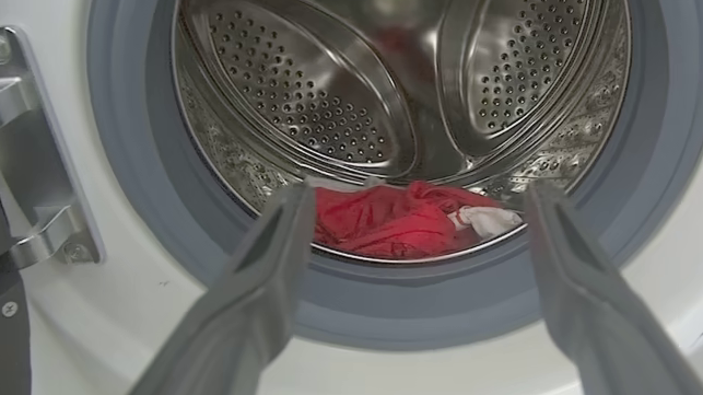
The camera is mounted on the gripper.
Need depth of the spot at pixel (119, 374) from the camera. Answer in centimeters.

38.4 centimeters.

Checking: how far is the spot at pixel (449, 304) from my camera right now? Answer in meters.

0.383 meters.

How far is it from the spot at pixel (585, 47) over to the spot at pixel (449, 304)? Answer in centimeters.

43.5 centimeters.

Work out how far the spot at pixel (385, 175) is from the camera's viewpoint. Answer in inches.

29.7 inches.

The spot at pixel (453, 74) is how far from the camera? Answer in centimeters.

67.6 centimeters.

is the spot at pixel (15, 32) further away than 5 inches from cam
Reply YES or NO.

YES.

